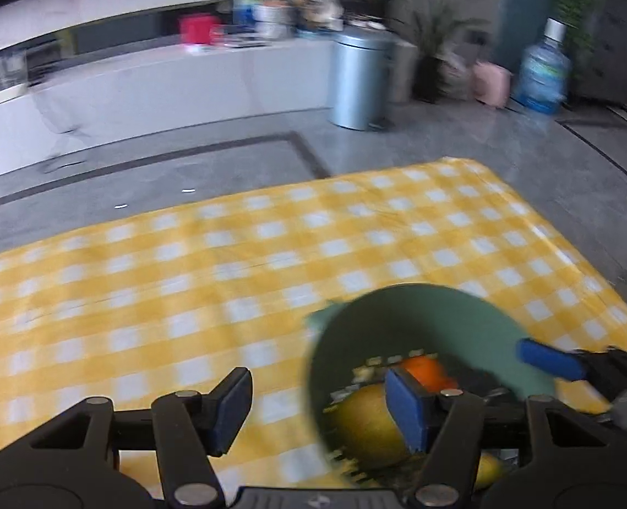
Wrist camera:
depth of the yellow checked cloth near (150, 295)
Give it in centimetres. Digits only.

41.8

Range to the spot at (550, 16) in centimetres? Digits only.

202.6

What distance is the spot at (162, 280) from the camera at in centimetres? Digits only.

43.4

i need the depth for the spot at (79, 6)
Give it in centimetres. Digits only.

127.3

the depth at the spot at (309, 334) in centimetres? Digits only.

39.3

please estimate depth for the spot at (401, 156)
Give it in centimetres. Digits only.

150.9

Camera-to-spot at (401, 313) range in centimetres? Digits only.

34.5

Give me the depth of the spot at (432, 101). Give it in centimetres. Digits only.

195.1

